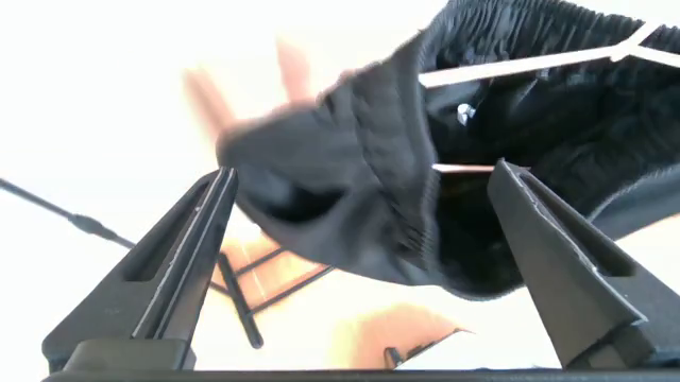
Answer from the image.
| depth to the surface at (61, 48) (feet) | 2.1 |
| closer to viewer the surface at (230, 301) vs the surface at (86, 20) | surface at (86, 20) |
| depth at the surface at (470, 315) (feet) | 4.3 |
